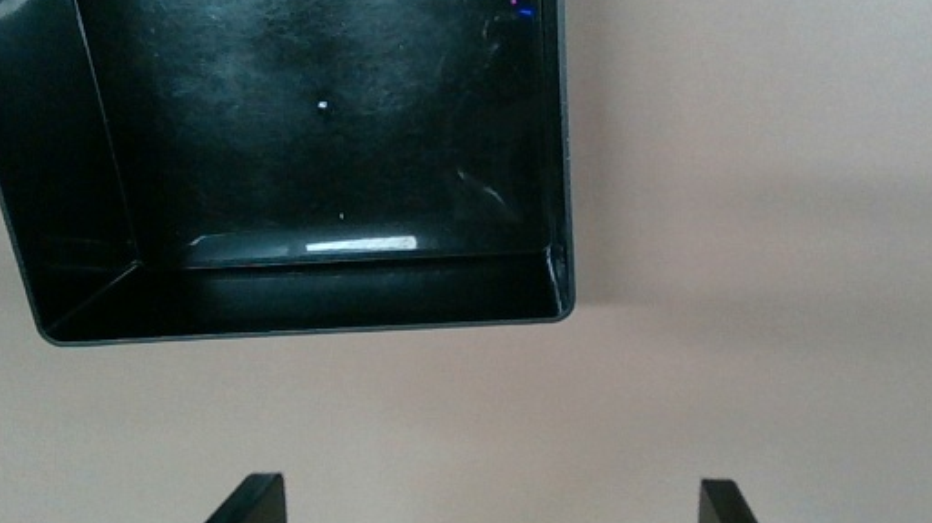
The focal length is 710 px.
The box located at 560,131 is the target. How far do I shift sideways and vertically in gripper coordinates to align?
Right by 2.1 cm, then up by 9.4 cm.
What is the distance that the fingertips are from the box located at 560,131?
Approx. 26.6 cm.
